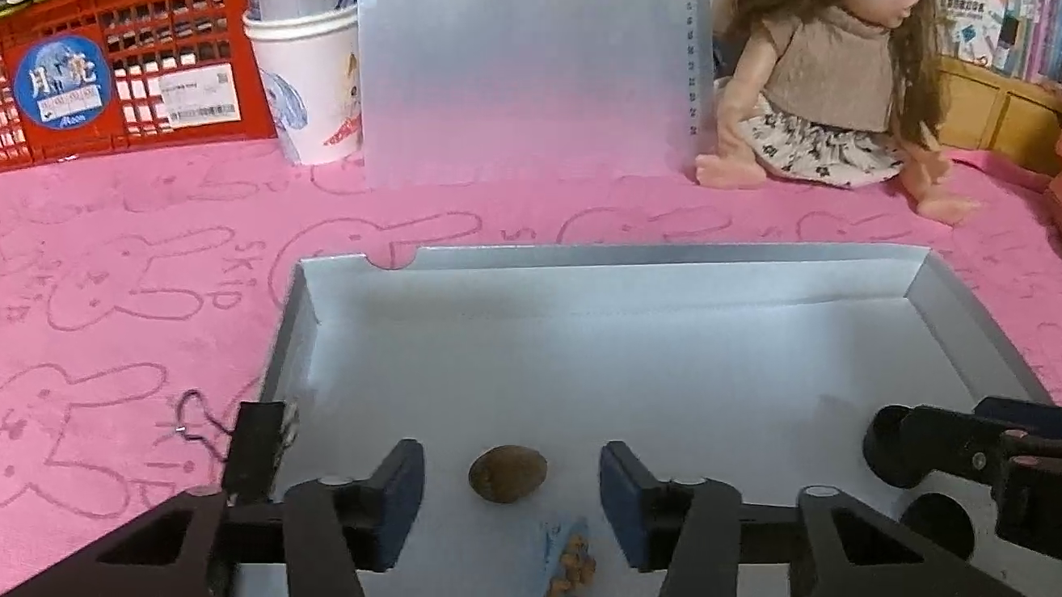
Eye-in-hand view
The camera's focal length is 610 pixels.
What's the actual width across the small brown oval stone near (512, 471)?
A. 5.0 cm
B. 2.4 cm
B
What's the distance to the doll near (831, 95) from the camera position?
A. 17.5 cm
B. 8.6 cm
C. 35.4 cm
C
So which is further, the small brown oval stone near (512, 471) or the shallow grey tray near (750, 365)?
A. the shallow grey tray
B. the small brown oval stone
A
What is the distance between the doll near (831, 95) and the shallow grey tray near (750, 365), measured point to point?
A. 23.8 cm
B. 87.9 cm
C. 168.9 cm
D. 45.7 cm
A
